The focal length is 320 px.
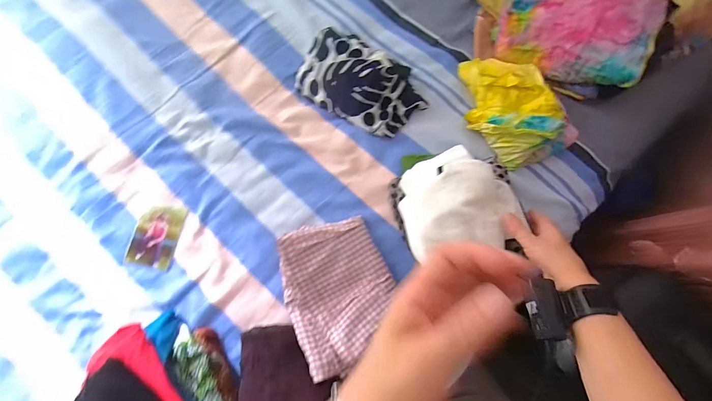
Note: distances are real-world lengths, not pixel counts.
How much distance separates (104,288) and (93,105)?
39.3cm

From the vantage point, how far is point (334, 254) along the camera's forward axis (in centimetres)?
56.1

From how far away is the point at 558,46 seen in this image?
2.015ft

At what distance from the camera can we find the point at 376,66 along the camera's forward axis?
631 millimetres

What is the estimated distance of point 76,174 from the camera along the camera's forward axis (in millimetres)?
657

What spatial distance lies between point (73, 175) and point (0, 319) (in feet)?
0.955

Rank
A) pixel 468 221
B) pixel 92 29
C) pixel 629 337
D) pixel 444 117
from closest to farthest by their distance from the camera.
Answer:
1. pixel 629 337
2. pixel 468 221
3. pixel 444 117
4. pixel 92 29

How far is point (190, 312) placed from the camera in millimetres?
584

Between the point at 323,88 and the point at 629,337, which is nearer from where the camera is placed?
the point at 629,337

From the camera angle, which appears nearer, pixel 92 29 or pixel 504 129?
pixel 504 129

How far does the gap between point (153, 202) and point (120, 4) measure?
1.641ft

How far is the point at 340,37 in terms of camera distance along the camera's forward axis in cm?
65.6

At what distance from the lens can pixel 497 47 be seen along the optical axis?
0.654m

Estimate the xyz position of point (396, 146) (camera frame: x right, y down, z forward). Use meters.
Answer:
(0.081, -0.109, 0.637)

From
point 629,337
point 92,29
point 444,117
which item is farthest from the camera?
point 92,29

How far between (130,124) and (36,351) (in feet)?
1.516

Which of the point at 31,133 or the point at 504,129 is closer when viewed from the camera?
the point at 504,129

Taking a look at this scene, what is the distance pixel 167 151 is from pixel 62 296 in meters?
0.335

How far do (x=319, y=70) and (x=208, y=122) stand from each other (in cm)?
26.4

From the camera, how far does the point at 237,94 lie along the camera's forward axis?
686 mm

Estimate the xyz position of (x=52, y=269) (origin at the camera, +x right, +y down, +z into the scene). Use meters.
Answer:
(-0.593, 0.136, 0.620)

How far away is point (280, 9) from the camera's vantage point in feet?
2.383

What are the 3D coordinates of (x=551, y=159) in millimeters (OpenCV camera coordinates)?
(383, -81, 622)
